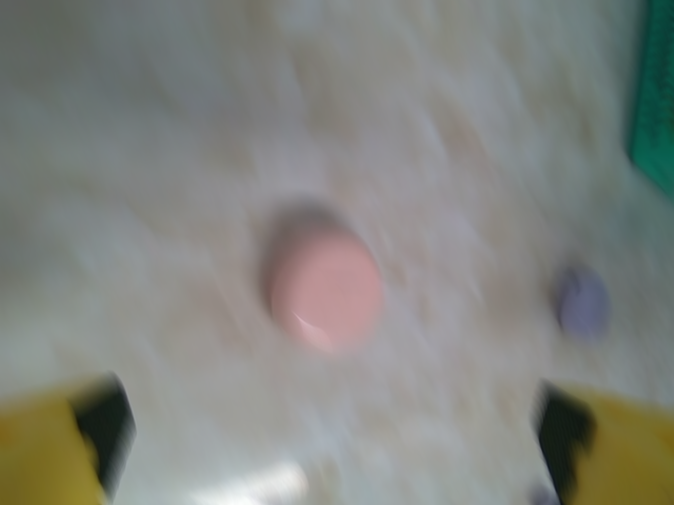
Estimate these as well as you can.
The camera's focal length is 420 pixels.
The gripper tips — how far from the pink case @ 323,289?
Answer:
7 cm
